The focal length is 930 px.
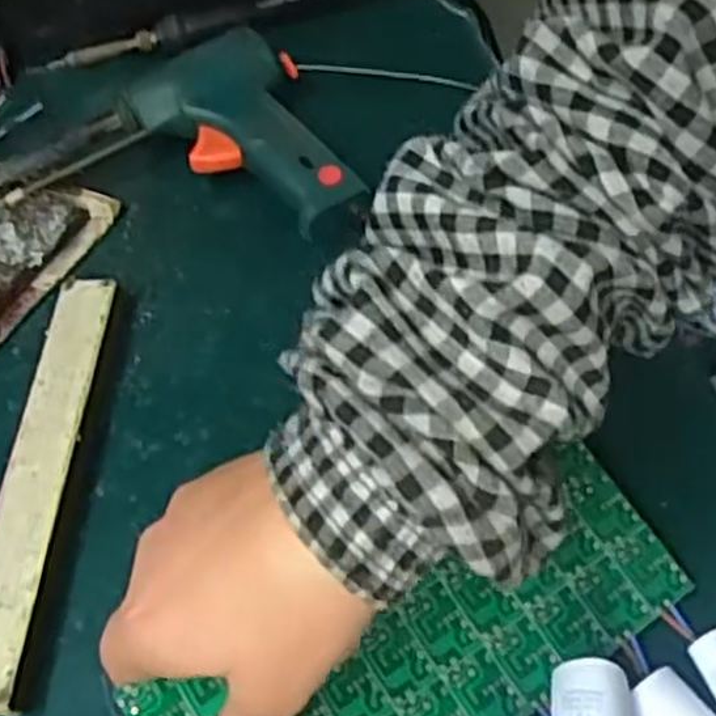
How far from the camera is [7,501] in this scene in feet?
1.244

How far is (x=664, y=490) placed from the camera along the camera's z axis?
375 mm

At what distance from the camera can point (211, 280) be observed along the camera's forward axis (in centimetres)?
46.8

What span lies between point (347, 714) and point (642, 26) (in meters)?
0.235

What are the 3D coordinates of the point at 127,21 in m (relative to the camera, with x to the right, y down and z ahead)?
(-0.139, -0.203, 0.558)

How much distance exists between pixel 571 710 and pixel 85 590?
19.3 centimetres

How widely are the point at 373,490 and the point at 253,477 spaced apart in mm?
46

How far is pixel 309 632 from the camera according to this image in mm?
253

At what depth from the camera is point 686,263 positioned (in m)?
0.256

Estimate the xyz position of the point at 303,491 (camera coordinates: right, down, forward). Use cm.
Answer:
(-1.5, 3.5, 24.8)

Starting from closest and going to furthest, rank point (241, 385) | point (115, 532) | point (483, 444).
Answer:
point (483, 444) < point (115, 532) < point (241, 385)

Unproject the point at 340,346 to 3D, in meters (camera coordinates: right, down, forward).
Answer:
(-0.004, -0.003, 0.238)

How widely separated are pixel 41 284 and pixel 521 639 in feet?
0.956

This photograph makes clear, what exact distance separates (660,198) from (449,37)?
1.310ft

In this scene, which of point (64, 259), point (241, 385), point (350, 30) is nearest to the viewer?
point (241, 385)

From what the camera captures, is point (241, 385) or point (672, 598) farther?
point (241, 385)

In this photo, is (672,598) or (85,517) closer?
(672,598)

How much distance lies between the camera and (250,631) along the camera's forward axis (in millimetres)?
257

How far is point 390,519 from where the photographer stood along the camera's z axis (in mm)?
241

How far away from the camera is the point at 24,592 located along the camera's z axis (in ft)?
1.161

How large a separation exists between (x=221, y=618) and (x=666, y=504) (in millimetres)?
197

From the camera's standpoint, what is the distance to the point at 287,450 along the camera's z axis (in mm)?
261

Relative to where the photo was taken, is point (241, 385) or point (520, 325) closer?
point (520, 325)
